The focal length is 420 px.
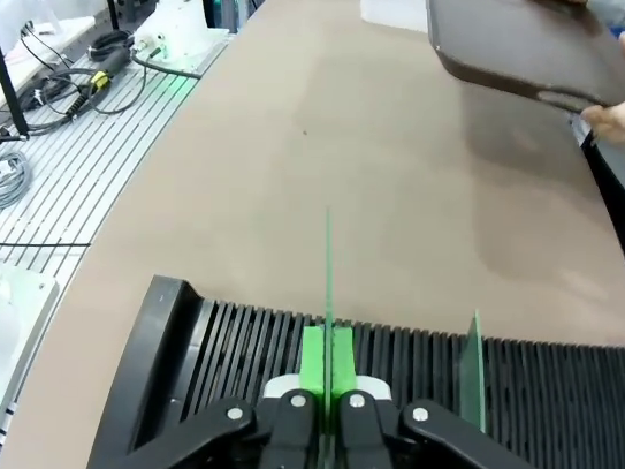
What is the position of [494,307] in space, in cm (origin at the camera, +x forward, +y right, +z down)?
(35.3, 16.9, 6.7)

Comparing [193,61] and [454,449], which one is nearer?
[454,449]

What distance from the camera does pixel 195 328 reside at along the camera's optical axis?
30.8cm

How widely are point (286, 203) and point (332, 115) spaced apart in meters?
0.172

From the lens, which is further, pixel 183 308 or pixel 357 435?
pixel 183 308

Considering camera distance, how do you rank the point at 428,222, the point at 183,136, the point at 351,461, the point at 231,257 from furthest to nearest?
the point at 183,136 → the point at 428,222 → the point at 231,257 → the point at 351,461

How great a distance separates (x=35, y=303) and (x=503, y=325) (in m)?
0.570

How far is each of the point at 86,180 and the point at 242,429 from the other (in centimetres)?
68.0

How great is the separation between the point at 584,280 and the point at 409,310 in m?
0.209

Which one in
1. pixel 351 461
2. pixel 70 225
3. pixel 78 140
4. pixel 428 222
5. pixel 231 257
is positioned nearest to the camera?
pixel 351 461

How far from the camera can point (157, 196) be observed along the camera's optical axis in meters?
0.433

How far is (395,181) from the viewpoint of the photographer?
455mm

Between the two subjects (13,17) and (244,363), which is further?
(13,17)

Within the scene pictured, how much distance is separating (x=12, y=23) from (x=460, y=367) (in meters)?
1.166

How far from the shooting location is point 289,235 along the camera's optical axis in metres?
0.400

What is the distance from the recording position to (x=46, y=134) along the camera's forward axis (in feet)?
2.411

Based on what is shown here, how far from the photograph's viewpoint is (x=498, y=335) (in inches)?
13.10

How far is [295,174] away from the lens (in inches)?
17.97

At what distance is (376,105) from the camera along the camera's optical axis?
0.555 metres

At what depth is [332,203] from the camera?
0.431 meters

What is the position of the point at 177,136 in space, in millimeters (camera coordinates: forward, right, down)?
(503, -174, -126)

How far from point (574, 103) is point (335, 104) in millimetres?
324

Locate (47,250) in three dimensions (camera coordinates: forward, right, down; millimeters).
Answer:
(543, -408, 23)
